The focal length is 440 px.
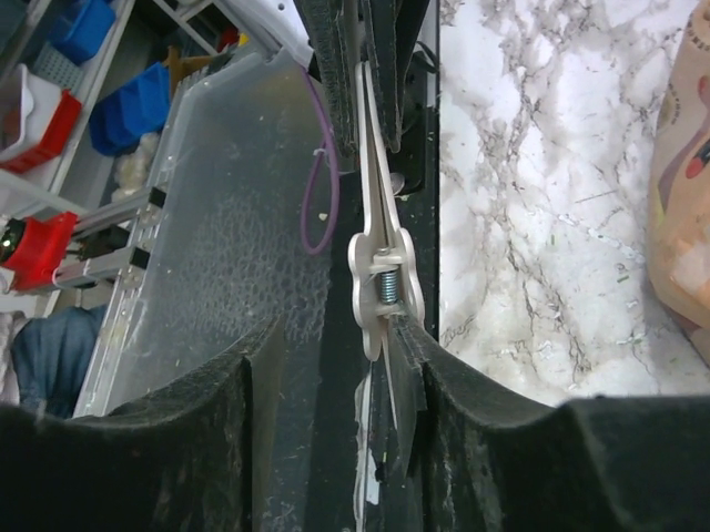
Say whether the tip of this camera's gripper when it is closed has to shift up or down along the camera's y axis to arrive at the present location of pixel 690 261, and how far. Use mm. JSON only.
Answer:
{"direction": "up", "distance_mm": 22}

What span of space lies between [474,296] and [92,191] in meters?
2.479

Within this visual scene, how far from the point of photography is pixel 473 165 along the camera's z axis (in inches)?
17.08

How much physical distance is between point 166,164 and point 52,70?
1610mm

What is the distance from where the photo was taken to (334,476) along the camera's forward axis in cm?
38.9

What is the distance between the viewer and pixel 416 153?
0.475 m

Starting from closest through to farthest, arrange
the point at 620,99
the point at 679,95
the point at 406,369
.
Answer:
the point at 406,369 < the point at 679,95 < the point at 620,99

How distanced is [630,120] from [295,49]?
0.297 metres

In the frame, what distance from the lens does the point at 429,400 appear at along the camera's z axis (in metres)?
0.079

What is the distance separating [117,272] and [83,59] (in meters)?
1.860

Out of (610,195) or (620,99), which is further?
(620,99)

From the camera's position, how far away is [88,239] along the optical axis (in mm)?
873

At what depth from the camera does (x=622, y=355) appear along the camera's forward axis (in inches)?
11.98

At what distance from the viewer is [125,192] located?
2.207 m

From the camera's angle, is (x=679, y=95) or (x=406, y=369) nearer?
(x=406, y=369)

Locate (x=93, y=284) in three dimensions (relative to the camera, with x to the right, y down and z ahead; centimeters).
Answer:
(-49.2, 3.0, 80.9)

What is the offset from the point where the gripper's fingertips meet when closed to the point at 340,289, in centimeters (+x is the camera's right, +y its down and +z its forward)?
(-1.1, 0.5, 31.7)

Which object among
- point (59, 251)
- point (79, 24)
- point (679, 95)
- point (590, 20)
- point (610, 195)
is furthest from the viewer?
point (79, 24)

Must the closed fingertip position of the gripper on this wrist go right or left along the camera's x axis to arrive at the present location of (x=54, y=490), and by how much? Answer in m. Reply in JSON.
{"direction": "left", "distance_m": 0.018}

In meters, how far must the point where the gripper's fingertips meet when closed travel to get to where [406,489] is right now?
0.063

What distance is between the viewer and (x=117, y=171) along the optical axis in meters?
2.286

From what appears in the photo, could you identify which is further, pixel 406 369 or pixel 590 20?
pixel 590 20

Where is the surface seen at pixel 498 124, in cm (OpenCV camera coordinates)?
(14.2, -14.3, 43.5)

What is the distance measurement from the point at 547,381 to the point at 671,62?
0.944 ft

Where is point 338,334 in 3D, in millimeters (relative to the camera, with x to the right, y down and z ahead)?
(-18, 67, 445)

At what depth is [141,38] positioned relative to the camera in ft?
8.414

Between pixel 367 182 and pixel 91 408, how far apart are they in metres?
0.682
